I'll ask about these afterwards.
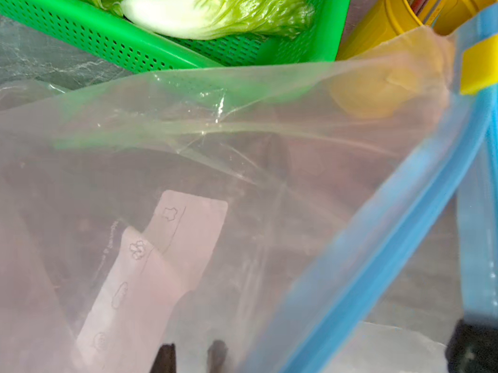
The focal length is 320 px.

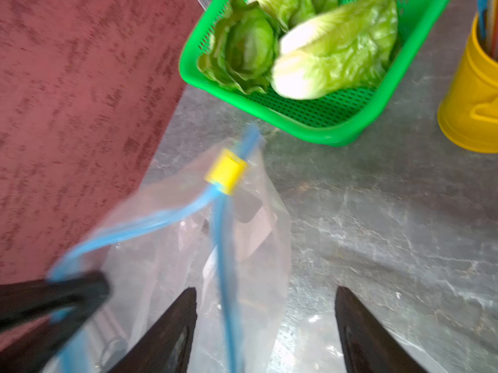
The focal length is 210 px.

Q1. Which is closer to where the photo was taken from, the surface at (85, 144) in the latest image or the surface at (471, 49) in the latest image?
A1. It looks like the surface at (471, 49) in the latest image is nearer.

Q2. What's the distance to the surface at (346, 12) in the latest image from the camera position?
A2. The camera is 0.236 metres from the surface at (346, 12) in the latest image.

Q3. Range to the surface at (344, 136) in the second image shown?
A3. I'd estimate 0.204 metres.

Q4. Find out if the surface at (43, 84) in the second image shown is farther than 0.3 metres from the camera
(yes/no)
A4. Yes.

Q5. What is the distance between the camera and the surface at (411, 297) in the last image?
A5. I'd say 0.215 metres.

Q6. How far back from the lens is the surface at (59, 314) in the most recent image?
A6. The depth is 0.113 metres.

